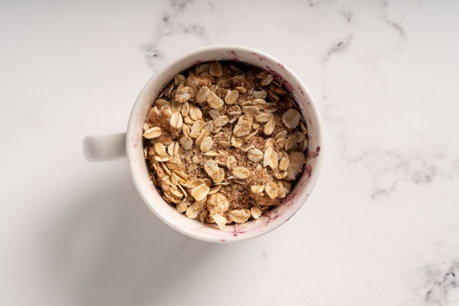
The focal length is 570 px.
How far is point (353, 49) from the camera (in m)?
0.335
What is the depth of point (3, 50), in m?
0.336
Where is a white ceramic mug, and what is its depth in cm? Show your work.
Pixel: (142, 170)
Edge pixels: (83, 146), (322, 144)
Size in pixels = sqrt((322 - 83)**2 + (146 - 144)**2) = 239 px
Real size ~ 11.4 cm
Depth = focal length * real size / size in pixels = 570 * 11.4 / 239 = 27.2 cm
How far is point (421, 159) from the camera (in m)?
0.340
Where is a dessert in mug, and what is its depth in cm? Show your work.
Pixel: (225, 143)
Edge pixels: (164, 199), (284, 88)
Size in pixels = sqrt((284 - 164)**2 + (199 - 88)**2) = 163 px
Real size ~ 8.2 cm
Depth = focal length * real size / size in pixels = 570 * 8.2 / 163 = 28.7 cm
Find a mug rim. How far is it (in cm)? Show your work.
Pixel: (136, 148)
Edge pixels: (126, 153), (319, 117)
Size in pixels = sqrt((319 - 126)**2 + (153 - 117)**2) = 196 px
Real size ~ 9.2 cm
Depth = focal length * real size / size in pixels = 570 * 9.2 / 196 = 26.8 cm
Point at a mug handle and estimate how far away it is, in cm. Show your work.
Pixel: (104, 147)
Edge pixels: (82, 148), (125, 146)
Size in pixels = sqrt((125 - 82)**2 + (148 - 146)**2) = 43 px
Real size ~ 2.0 cm
Depth = focal length * real size / size in pixels = 570 * 2.0 / 43 = 26.5 cm
